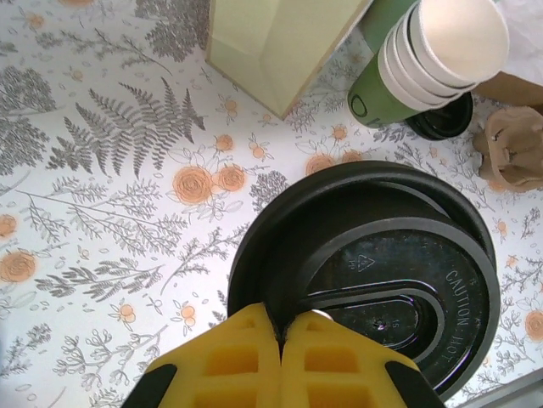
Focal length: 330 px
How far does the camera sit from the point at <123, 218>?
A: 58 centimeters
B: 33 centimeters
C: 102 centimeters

B

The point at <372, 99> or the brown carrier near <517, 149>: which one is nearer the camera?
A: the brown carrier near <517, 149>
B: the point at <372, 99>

B

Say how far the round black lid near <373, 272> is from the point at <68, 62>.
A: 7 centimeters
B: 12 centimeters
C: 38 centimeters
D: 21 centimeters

C

